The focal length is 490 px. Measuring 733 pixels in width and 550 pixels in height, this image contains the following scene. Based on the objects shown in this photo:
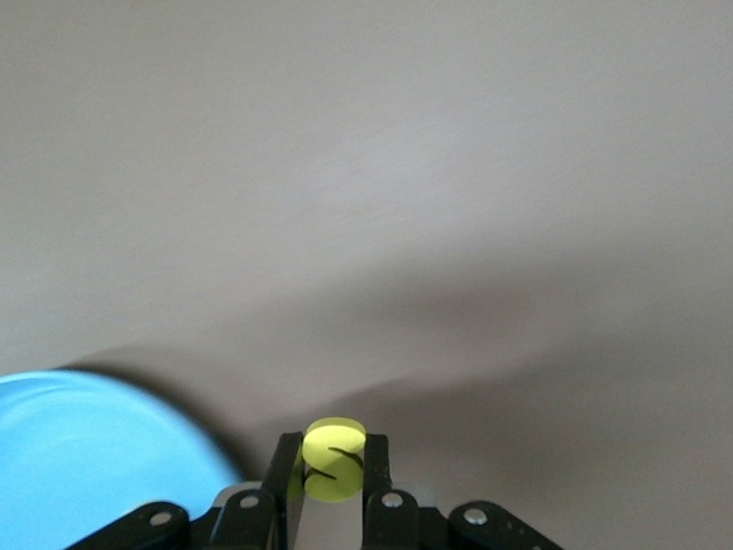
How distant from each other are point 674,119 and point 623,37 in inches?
1.59

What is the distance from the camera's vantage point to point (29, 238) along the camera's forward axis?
24.6 centimetres

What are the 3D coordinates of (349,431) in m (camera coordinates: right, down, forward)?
(-0.005, 0.046, 0.144)

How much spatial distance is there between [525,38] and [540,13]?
12mm

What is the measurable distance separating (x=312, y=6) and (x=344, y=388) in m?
0.176

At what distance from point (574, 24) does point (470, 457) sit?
196mm

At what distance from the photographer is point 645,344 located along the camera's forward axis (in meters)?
0.214

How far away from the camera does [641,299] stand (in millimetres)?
213

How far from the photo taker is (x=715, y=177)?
0.672ft

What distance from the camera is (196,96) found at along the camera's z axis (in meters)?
0.230

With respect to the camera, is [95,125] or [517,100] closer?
[517,100]

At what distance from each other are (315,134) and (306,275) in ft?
0.212

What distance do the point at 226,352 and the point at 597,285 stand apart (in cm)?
17.4

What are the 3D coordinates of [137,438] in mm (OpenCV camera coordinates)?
(-114, 81, 240)

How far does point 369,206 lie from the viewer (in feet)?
0.736

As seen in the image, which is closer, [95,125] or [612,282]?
[612,282]

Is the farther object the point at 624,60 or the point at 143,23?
the point at 143,23

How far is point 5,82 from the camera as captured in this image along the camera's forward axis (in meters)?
0.241

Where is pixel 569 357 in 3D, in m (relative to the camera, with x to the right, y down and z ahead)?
(0.091, 0.037, 0.218)

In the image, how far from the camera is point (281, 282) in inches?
9.14

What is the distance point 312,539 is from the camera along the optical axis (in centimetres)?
24.0
